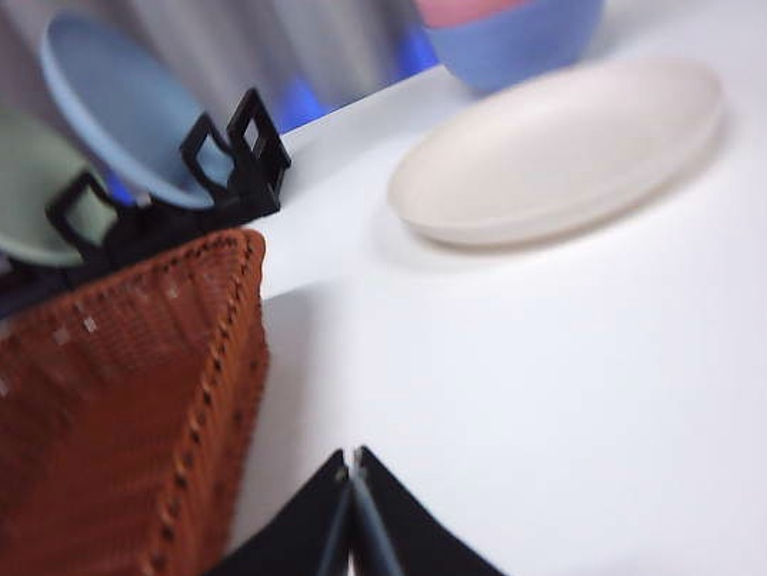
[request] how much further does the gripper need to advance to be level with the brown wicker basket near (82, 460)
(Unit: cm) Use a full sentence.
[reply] Counting only the direction the gripper points, the brown wicker basket near (82, 460) is ahead of the jaw tips by 20.3 cm.
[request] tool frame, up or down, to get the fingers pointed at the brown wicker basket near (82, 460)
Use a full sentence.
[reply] In the gripper's frame, the vertical direction toward the brown wicker basket near (82, 460) is down.
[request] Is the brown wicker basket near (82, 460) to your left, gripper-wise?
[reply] Yep
